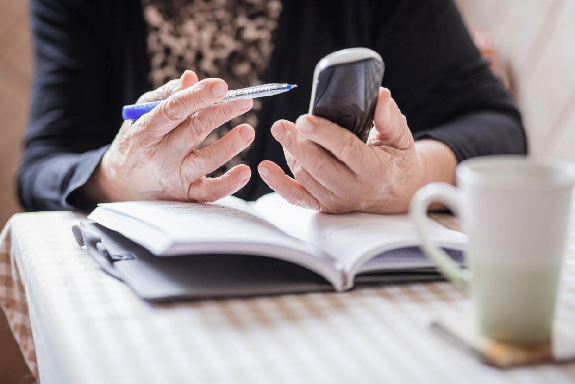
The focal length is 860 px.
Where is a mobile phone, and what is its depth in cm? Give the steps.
Position in the image: (348, 89)
Edges: (341, 126), (354, 48)
Apparent span = √((354 − 341)² + (126 − 48)²) = 79 px
Physical span ≈ 5.9 cm
Depth = focal length × physical span / apparent span = 860 × 5.9 / 79 = 64.2 cm
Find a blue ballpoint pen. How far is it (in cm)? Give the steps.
Position in the image: (228, 97)
Edges: (121, 112), (296, 86)
Apparent span = √((296 − 121)² + (112 − 86)²) = 177 px
Physical span ≈ 14.6 cm
Depth = focal length × physical span / apparent span = 860 × 14.6 / 177 = 70.9 cm
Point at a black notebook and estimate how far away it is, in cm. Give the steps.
Position in the image: (252, 248)
Edges: (77, 240), (459, 251)
Apparent span = √((459 − 77)² + (251 − 240)²) = 382 px
Physical span ≈ 28.1 cm
Depth = focal length × physical span / apparent span = 860 × 28.1 / 382 = 63.3 cm
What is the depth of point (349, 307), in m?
0.587
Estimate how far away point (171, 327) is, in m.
0.556
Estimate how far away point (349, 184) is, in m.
0.692
